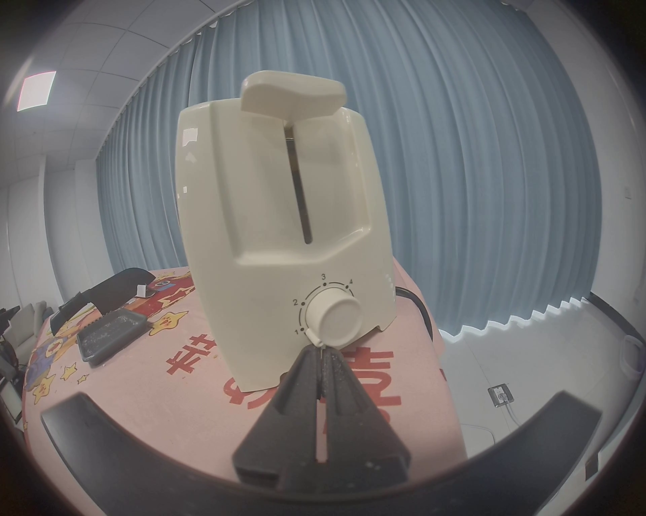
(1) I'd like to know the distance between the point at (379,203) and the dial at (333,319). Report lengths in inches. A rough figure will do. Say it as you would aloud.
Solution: Three inches
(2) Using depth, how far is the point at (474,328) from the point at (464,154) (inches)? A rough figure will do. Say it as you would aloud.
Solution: Forty-one inches
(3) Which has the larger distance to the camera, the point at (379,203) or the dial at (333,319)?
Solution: The point at (379,203)
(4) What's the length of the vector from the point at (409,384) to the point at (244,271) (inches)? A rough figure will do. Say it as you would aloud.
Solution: Four inches
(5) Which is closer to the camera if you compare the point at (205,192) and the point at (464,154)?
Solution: The point at (205,192)
